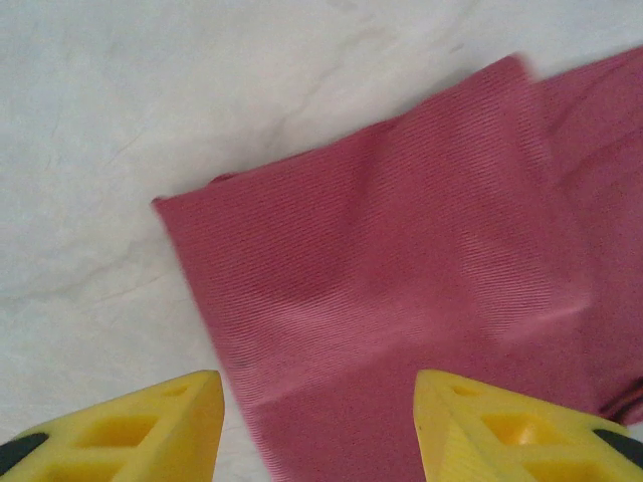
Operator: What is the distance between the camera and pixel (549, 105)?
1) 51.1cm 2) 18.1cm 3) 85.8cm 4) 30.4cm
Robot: 2)
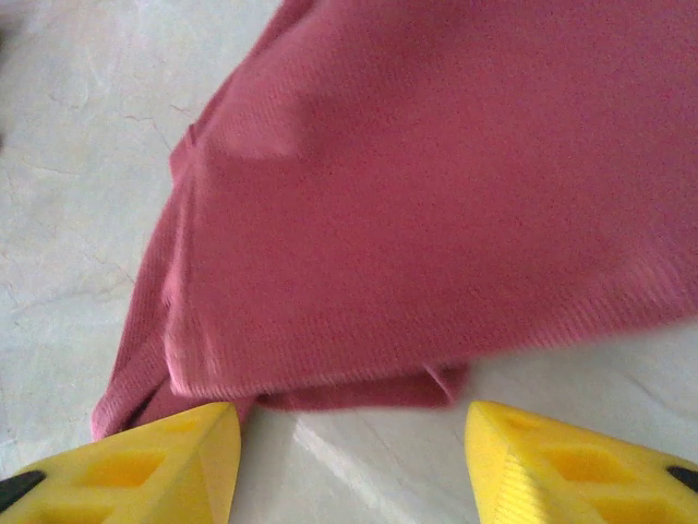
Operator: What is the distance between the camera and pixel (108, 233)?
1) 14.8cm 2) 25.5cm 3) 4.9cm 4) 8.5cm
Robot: 2)
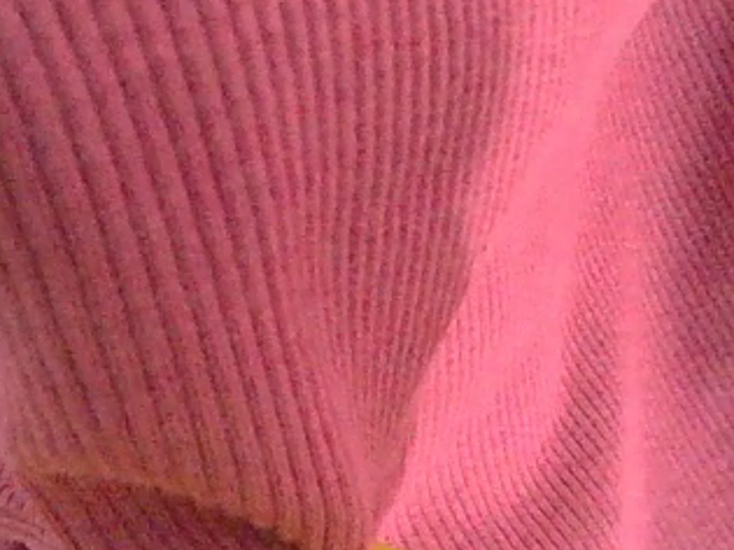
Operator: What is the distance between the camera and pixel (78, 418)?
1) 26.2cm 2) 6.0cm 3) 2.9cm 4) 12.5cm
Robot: 2)
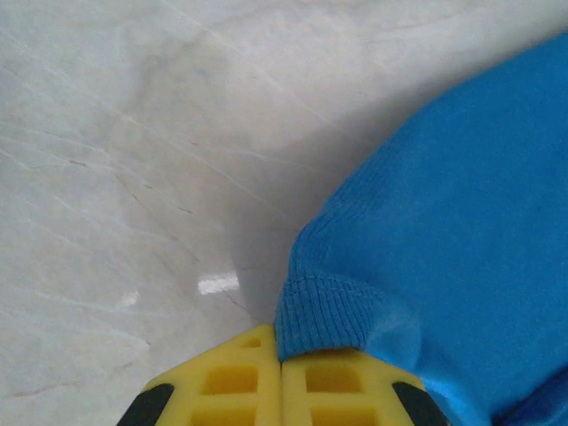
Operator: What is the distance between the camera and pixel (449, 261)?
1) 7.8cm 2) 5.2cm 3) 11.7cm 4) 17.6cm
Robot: 4)
